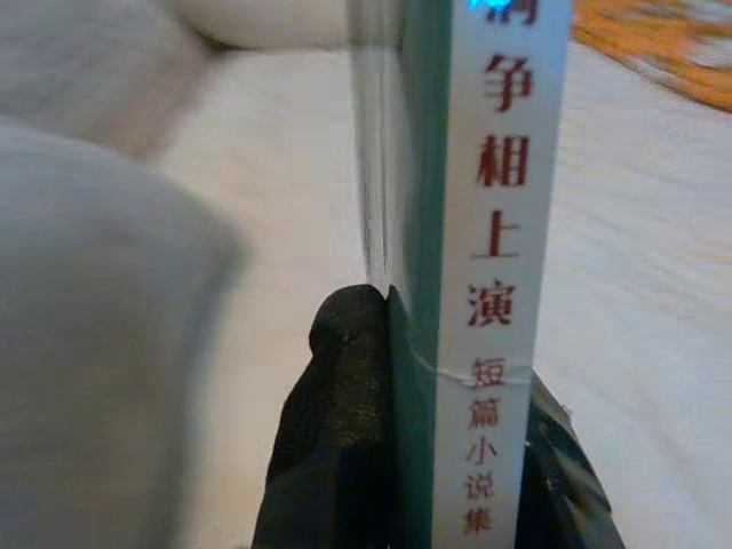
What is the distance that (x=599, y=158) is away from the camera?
0.523 meters

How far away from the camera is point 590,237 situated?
414 mm

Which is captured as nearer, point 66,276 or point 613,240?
point 66,276

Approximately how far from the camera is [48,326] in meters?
0.184

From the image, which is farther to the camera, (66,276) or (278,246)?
(278,246)

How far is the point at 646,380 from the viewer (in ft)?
0.974

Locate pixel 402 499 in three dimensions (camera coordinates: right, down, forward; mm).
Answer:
(4, 30, 63)

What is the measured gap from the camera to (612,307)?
34.7 cm

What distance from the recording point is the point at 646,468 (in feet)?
0.832

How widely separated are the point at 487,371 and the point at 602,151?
56.1cm

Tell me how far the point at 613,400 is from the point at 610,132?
0.407 m

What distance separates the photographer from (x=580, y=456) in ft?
0.221

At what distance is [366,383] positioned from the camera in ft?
0.211

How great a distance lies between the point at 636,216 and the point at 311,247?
30.3cm

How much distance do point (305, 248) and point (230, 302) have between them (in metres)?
0.086

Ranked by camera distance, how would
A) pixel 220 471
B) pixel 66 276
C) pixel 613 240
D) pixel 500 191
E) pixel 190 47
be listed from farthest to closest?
pixel 190 47 → pixel 613 240 → pixel 220 471 → pixel 66 276 → pixel 500 191

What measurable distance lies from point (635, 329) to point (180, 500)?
31.0 cm

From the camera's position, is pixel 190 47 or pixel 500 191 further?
pixel 190 47

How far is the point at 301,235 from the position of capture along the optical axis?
43.7 cm

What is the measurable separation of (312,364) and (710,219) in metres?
0.479

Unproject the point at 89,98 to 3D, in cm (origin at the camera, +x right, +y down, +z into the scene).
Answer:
(-33.0, -20.7, 54.6)

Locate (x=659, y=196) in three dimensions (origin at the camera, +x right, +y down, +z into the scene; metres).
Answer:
(0.284, -0.078, 0.457)

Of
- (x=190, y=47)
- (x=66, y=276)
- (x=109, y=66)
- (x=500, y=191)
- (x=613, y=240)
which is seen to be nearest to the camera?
(x=500, y=191)
